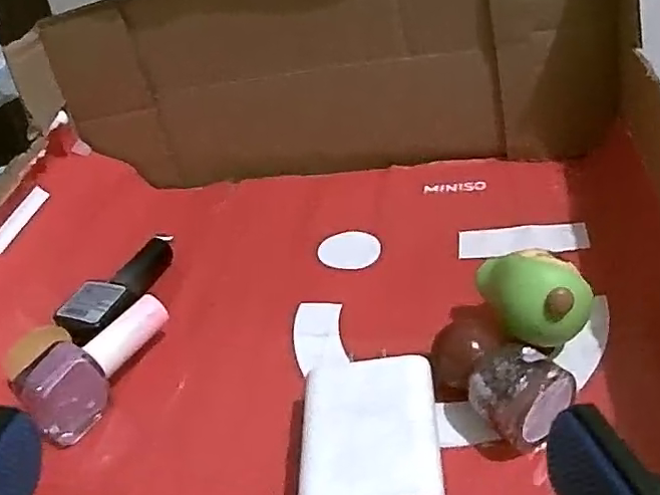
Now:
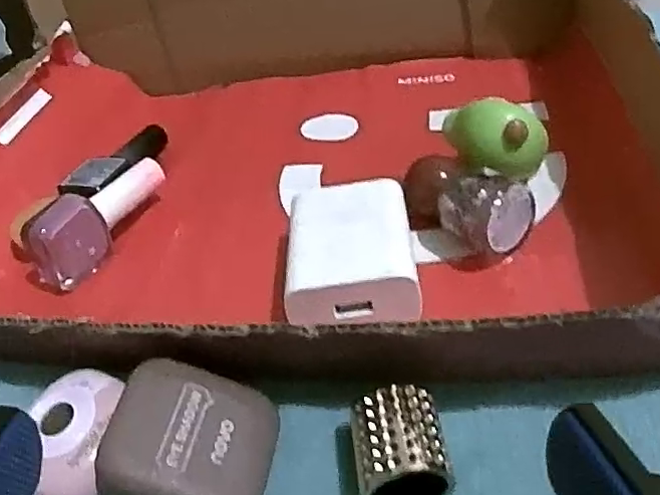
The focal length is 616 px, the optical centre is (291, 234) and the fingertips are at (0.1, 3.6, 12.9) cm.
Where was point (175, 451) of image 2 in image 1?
out of view
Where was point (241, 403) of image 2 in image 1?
out of view
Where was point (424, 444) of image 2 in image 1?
out of view
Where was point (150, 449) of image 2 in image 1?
out of view
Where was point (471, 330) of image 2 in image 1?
out of view
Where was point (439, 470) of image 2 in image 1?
out of view
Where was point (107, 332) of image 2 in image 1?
out of view
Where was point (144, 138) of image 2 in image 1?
[147, 255]
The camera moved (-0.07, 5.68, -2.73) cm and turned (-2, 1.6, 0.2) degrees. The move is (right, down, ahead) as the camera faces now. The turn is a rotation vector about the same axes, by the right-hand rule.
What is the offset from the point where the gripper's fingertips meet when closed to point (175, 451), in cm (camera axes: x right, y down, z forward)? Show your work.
In image 1: out of view, so can't triangulate
Estimated depth ≈ 16.1 cm
Right of the camera ≈ -3.2 cm
Down from the camera ≈ 6.0 cm
Offset = (right, down, depth) - fingertips = (-3.2, 6.0, 16.1) - (0.1, 3.6, 12.9) = (-3.3, 2.4, 3.2) cm
Between the fingers? no
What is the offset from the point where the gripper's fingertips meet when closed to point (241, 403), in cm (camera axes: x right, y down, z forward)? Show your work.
In image 1: out of view, so can't triangulate
Estimated depth ≈ 18.0 cm
Right of the camera ≈ -1.5 cm
Down from the camera ≈ 5.1 cm
Offset = (right, down, depth) - fingertips = (-1.5, 5.1, 18.0) - (0.1, 3.6, 12.9) = (-1.6, 1.5, 5.1) cm
Between the fingers? no
